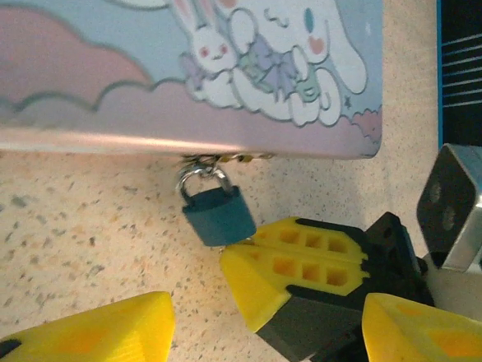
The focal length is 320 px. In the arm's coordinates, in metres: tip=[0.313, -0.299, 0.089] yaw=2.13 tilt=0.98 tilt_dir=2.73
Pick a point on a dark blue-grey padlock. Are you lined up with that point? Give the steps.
Dark blue-grey padlock: pixel (218, 214)
Where the gripper would land if lowered straight down: (135, 269)
Error right in the picture: about 0.014 m
Error up in the picture: about 0.026 m
Picture right, in the arm's axes = (cos(yaw), sin(yaw)) = (cos(2.13), sin(2.13)) = (-0.531, 0.848)
Picture up, in the arm's axes = (-sin(yaw), cos(yaw)) = (-0.848, -0.531)
Move = error right * picture right + error up * picture up = 0.014 * (-0.531, 0.848) + 0.026 * (-0.848, -0.531) = (-0.029, -0.002) m
Goal = tip + move = (0.313, -0.299) + (-0.029, -0.002) = (0.284, -0.301) m
Distance to move = sqrt((-0.029)^2 + (-0.002)^2) = 0.029 m
Lined up (within 0.02 m)? 0.029 >= 0.02, so no
